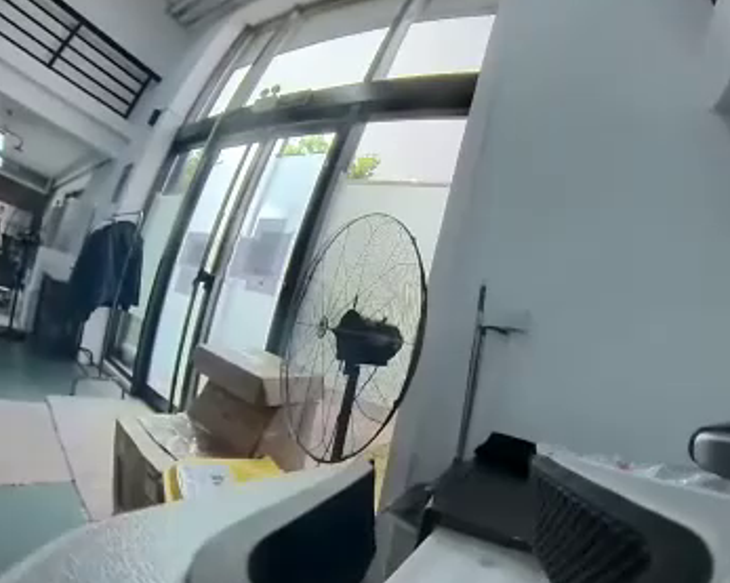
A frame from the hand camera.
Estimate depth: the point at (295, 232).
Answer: About 229.2 centimeters.
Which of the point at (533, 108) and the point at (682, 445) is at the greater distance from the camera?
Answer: The point at (533, 108).
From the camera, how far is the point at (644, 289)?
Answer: About 84.6 centimeters.
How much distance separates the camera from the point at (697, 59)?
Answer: About 83.3 centimeters.
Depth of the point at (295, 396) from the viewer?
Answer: About 144.2 centimeters.
